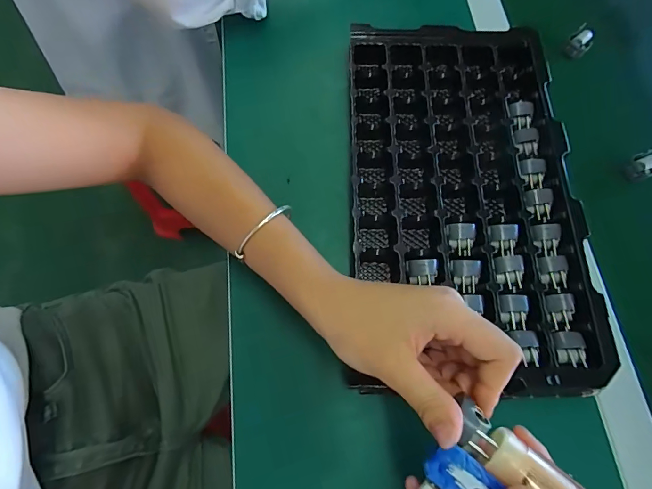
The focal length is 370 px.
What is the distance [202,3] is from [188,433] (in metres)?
0.458

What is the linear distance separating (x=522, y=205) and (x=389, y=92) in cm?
16.6

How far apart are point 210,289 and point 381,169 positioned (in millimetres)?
287

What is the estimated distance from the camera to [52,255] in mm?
1032

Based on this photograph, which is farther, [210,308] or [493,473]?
[210,308]

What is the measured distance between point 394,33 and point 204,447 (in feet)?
1.686

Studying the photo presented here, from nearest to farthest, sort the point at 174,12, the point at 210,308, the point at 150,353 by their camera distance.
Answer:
the point at 174,12 → the point at 150,353 → the point at 210,308

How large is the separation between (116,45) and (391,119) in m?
0.531

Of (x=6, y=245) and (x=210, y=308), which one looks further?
(x=6, y=245)

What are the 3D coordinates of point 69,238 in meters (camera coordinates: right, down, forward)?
(-0.734, -0.018, 1.058)

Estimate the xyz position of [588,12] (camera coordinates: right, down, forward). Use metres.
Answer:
(0.943, -0.832, 1.327)

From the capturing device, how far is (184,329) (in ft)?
1.567

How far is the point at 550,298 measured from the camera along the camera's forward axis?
1.011 ft

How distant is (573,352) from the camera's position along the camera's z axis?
0.955 ft

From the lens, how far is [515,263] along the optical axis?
0.314m

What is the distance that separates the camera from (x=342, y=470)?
28.5cm

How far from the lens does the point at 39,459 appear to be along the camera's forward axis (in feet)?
1.021

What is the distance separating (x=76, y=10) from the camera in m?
0.552

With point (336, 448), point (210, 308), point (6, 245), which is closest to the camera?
point (336, 448)

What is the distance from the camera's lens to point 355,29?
1.284 ft

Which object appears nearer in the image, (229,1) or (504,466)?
(504,466)

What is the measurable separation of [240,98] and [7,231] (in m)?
1.000

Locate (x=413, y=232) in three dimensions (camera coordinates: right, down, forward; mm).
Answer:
(82, -11, 349)
